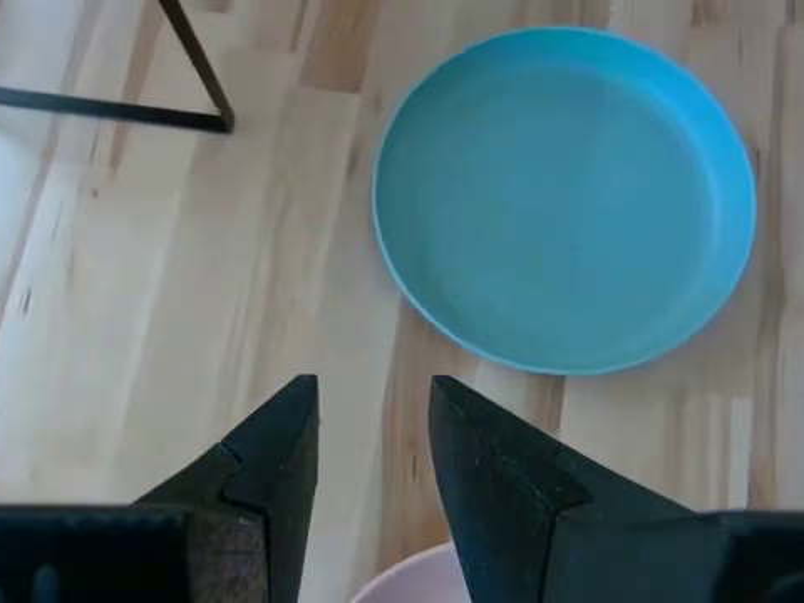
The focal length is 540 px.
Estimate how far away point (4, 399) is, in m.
0.303
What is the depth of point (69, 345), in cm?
30.5
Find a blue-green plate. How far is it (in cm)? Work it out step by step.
Position in the image: (563, 198)
Endpoints: (372, 201), (756, 201)
Size in the image = 756 - 372 = 384 px
Actual size ~ 18.8 cm
Depth = focal length * actual size / size in the image = 540 * 18.8 / 384 = 26.4 cm
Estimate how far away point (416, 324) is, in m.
0.288
